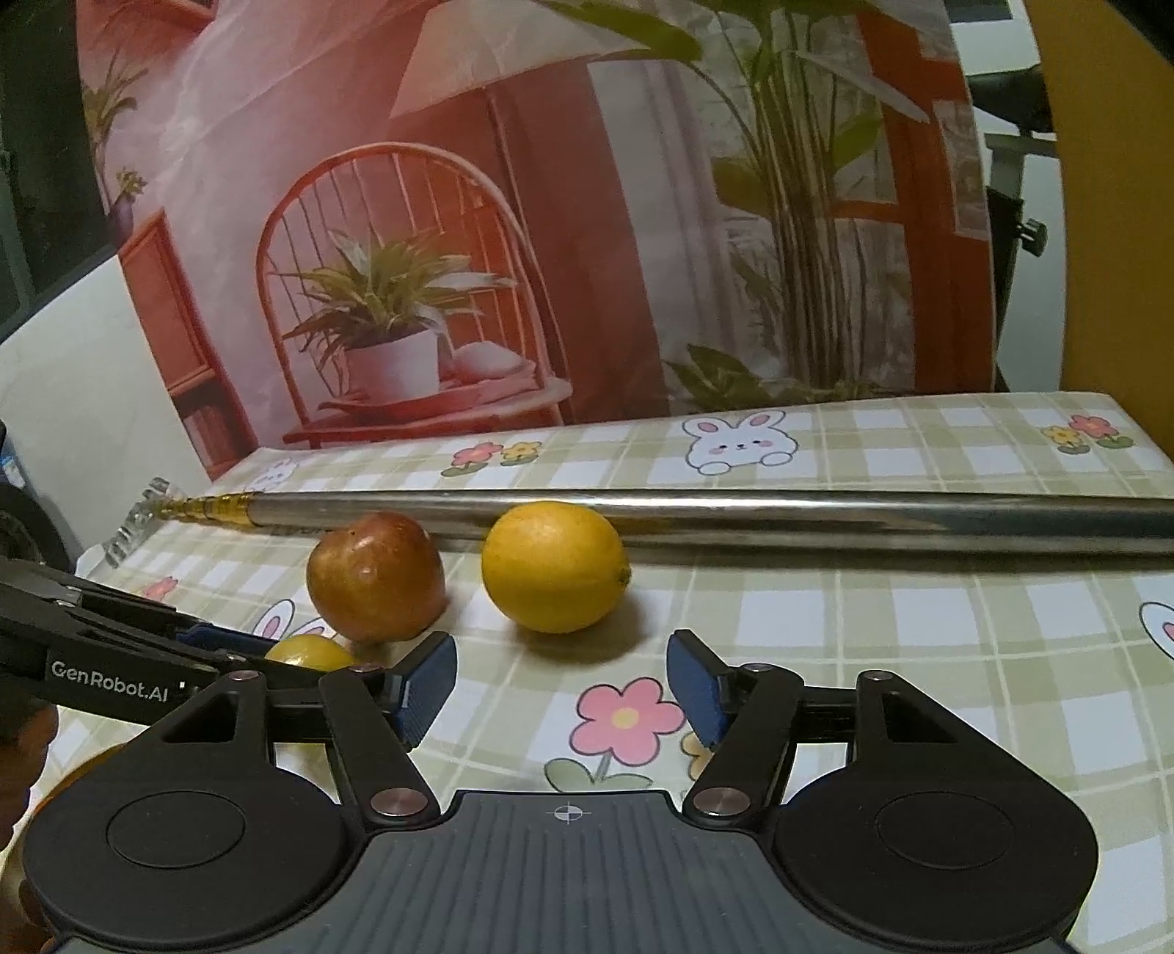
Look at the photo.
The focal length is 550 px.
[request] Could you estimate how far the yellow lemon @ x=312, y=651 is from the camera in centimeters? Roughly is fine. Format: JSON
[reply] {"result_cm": 19}
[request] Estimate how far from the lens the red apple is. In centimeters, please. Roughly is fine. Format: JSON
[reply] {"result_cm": 23}
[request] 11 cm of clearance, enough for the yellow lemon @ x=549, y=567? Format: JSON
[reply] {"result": true}
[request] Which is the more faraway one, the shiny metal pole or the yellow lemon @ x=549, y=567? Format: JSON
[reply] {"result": "shiny metal pole"}
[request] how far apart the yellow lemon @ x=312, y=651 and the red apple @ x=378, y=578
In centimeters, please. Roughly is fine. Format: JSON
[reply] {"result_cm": 5}
